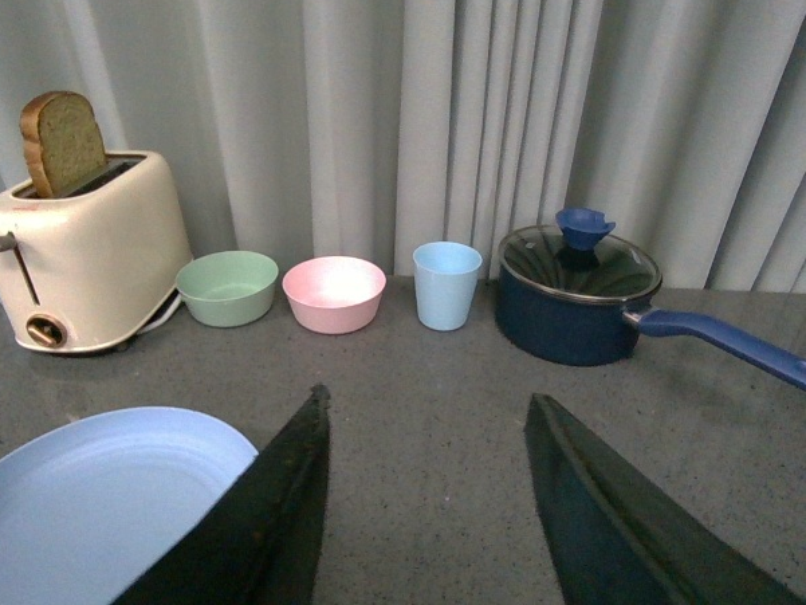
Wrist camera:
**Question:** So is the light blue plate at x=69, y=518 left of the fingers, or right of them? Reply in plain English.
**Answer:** Pretty sure it's left.

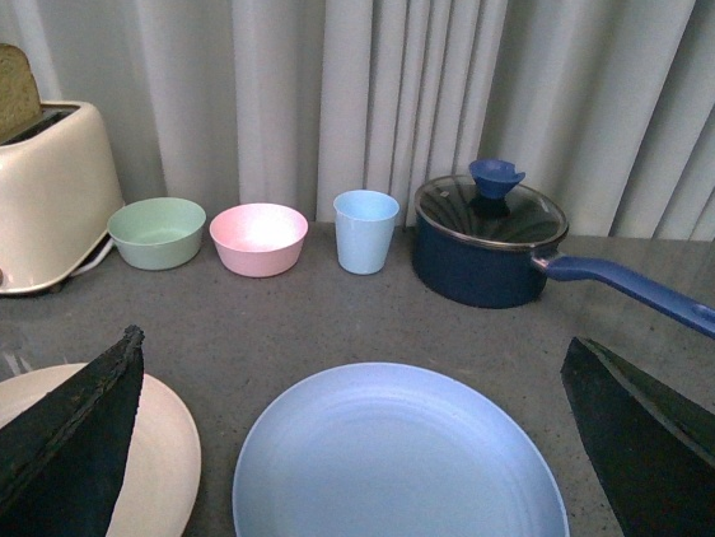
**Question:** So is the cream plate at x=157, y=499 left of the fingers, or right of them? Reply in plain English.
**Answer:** Pretty sure it's left.

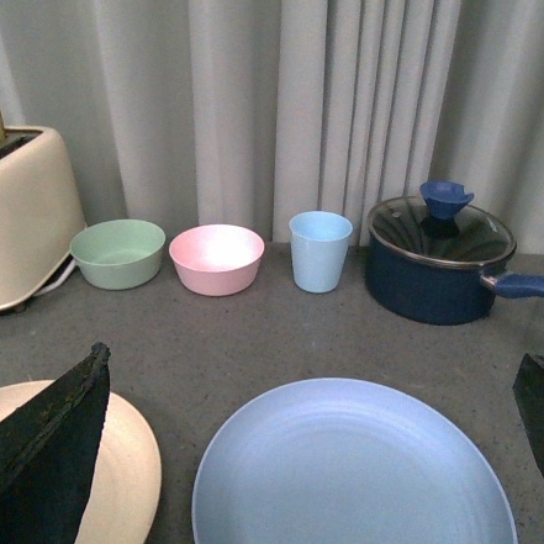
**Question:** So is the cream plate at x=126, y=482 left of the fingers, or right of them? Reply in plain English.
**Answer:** Pretty sure it's left.

